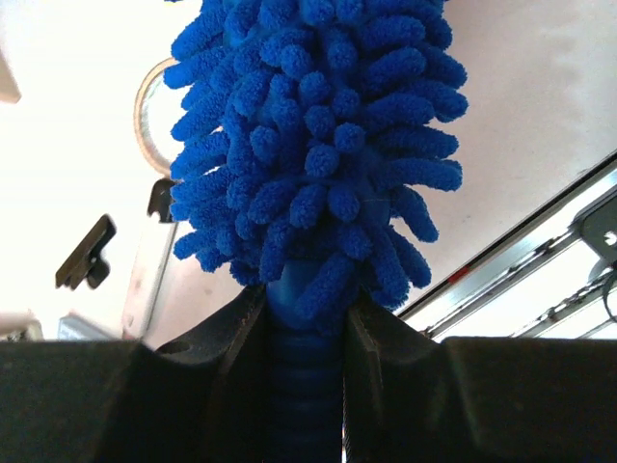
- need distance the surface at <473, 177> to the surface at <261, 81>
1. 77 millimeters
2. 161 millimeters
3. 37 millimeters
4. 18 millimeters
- 2
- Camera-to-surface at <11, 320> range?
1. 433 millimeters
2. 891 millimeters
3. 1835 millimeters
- 1
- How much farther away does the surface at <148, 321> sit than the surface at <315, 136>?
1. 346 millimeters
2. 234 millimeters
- 2
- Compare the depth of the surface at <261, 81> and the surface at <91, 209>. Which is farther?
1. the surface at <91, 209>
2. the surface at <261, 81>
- 1
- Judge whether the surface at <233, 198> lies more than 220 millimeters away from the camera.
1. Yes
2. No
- 2
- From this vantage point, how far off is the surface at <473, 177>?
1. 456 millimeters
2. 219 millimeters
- 2
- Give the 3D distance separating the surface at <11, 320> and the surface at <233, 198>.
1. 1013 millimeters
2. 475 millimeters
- 2
